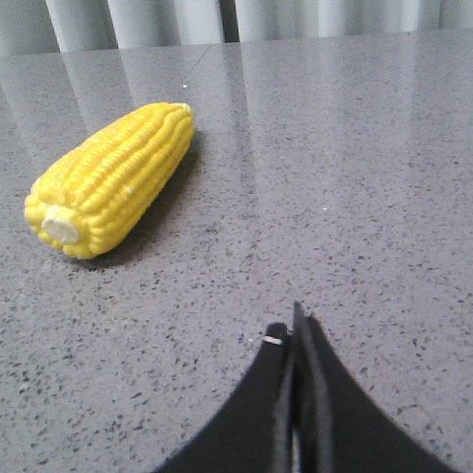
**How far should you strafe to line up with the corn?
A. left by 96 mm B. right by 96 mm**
A

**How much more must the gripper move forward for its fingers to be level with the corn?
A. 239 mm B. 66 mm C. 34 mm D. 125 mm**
D

